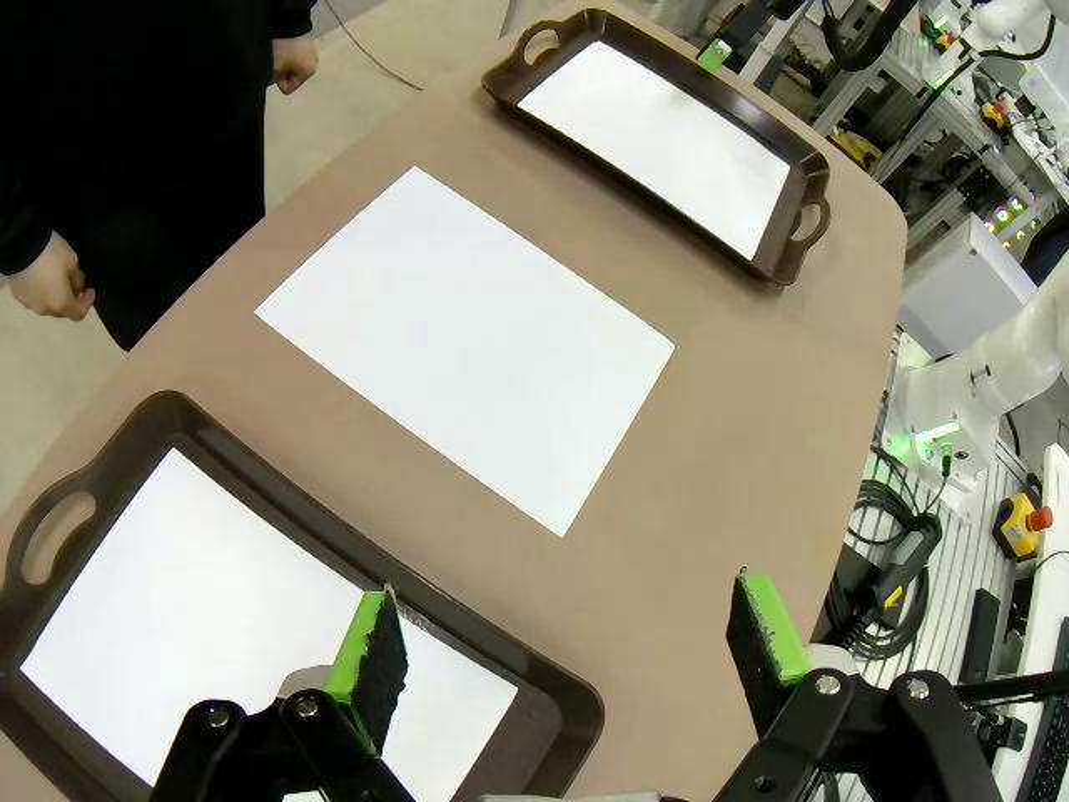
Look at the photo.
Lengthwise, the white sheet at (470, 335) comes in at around 0.296 m.
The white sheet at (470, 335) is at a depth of 0.485 m.
